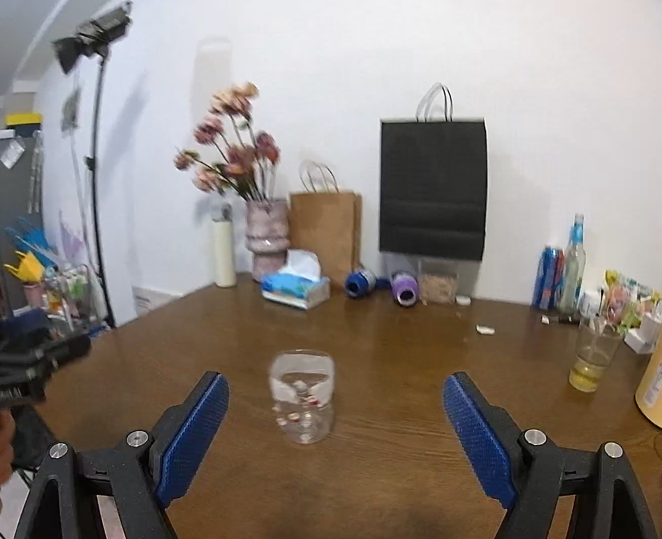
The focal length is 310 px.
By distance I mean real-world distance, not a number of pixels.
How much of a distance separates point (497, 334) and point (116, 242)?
5.571 feet

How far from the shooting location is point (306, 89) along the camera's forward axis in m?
0.840

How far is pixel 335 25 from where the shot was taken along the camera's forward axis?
2.462 feet

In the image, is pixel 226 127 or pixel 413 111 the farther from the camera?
pixel 226 127

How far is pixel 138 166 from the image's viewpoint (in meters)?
1.176

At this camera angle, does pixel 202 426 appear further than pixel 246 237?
No

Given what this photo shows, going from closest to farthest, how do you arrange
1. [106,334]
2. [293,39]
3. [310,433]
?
[310,433] < [106,334] < [293,39]

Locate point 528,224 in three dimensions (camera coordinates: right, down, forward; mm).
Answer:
(534, -128, 710)

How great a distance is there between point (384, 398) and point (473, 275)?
54.1 centimetres

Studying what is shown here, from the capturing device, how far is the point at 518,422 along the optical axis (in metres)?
0.318

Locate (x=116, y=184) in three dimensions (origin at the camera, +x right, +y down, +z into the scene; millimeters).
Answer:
(-1089, -448, 1264)

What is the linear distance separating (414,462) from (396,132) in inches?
26.48

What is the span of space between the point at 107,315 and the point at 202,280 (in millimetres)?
418

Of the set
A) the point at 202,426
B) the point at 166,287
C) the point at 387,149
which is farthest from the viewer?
the point at 166,287

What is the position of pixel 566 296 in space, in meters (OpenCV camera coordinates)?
(0.629, 0.062, 0.650)

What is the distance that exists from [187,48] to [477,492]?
61.18 inches

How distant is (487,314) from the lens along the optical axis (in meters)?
0.682

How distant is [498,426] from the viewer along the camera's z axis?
0.072 metres

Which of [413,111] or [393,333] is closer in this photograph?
[393,333]

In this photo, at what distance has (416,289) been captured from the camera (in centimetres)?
74.1

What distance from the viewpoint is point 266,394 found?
1.320 ft

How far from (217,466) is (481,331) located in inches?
21.77

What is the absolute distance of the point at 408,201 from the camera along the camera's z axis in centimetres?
70.3
